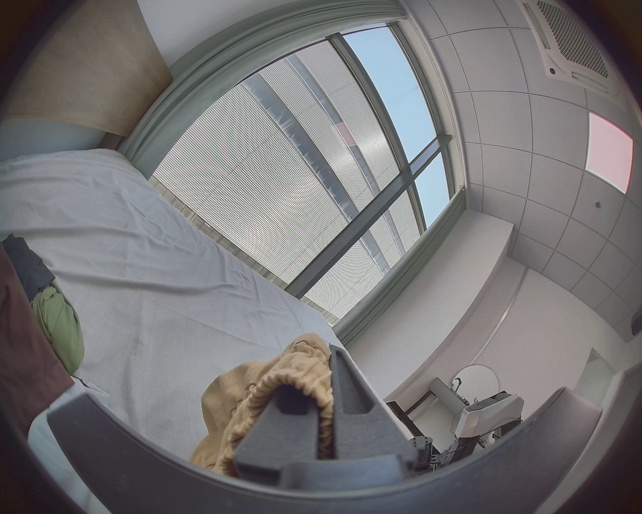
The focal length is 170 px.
Relative to point 191,273, how far back does point 380,160 sit, in centimeters?
Answer: 92.1 cm, approximately.
please estimate depth for point 325,111
In centimeters, please.
Answer: Estimated at 103.9 cm.
depth from camera for point 233,221
In centimeters, please.
Answer: Looks like 107.5 cm.
Check if point 211,223 is closer to camera than point 381,369. Reply YES or NO.
Answer: YES
Please tell me the depth of point 266,234 as seen from the camera. In centimeters, please.
Answer: 123.5 cm or so.
What is the true 3D distance from point 233,221 to point 211,223, in centimeters?
Answer: Approximately 14.7 cm.
